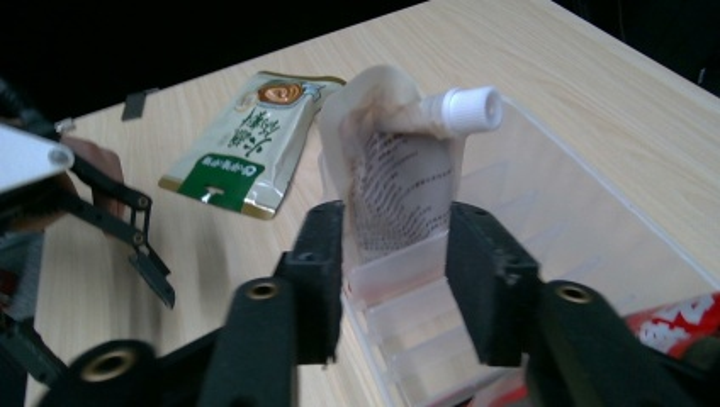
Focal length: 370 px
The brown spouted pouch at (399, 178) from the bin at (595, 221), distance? 0.113 m.
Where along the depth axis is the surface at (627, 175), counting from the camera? 0.301 m.
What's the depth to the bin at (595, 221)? 0.198 m.
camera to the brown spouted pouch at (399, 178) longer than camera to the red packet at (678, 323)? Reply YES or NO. YES.
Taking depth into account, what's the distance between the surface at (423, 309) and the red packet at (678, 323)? 0.125 m.
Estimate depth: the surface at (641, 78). 0.367 m.
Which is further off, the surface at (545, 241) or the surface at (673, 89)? The surface at (673, 89).
